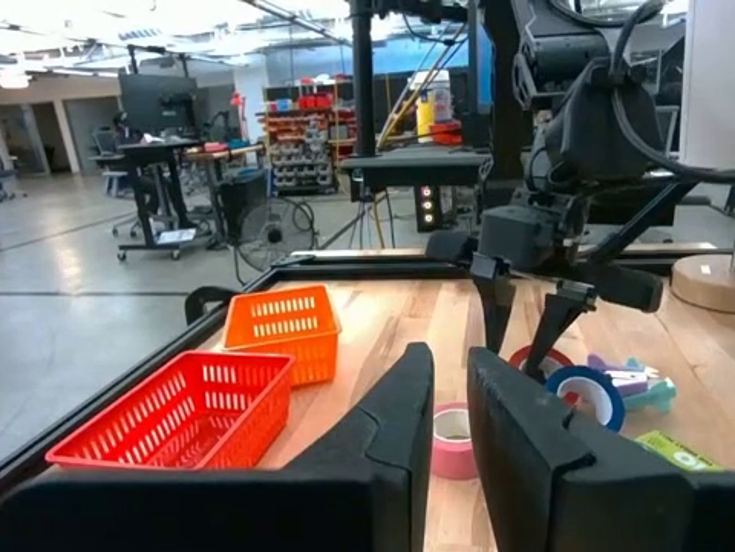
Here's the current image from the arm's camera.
> Retreating from the pink roll at (452, 459): gripper down or up in the image?
up
> which direction does the pink roll at (452, 459) need to be dragged to reach the blue tape roll at (578, 381), right or left?
right
